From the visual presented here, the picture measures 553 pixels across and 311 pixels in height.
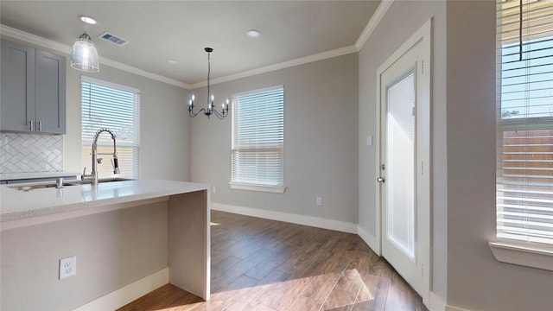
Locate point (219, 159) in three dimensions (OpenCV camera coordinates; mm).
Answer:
(-1186, 82, 4746)

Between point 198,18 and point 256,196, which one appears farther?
point 256,196

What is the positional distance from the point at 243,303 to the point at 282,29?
3.00 m

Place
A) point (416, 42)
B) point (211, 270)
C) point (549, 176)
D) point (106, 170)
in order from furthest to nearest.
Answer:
point (106, 170)
point (211, 270)
point (416, 42)
point (549, 176)

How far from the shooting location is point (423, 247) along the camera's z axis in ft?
5.72

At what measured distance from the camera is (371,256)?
2576mm

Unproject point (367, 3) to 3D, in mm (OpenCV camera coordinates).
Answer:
(955, -1598, 2373)

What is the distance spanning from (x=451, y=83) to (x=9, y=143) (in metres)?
4.85

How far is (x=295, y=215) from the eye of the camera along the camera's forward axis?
3826mm

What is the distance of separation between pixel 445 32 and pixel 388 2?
1.05m

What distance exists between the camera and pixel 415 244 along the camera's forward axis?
74.4 inches

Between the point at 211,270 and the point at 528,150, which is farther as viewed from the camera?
the point at 211,270

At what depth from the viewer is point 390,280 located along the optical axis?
6.78 ft

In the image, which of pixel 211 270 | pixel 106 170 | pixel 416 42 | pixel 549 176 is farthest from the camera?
pixel 106 170

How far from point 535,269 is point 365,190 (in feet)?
5.73

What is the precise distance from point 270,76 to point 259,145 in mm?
1269

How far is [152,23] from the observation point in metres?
2.75

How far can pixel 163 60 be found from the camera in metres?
3.81

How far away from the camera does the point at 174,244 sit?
197 cm

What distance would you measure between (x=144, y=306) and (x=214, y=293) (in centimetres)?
51

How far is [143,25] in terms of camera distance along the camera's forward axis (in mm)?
2787

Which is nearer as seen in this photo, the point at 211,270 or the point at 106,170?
the point at 211,270

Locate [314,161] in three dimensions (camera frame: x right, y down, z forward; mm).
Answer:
(612, 91, 3688)
